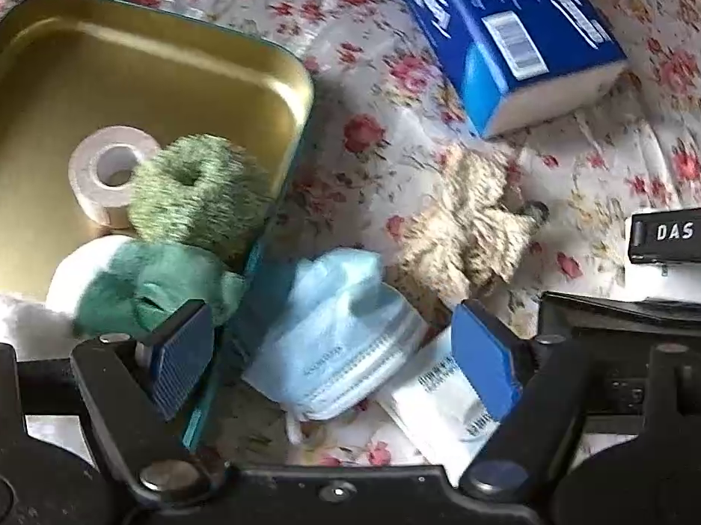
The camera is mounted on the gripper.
Operator: If I stand where the camera is, which way do I move my hand to go from the blue Tempo tissue pack to the light blue face mask, right or left?
Robot: left
Operator: On a slide of this picture viewed from its reverse side, which way from the blue Tempo tissue pack is the light blue face mask, left or right?
Robot: right
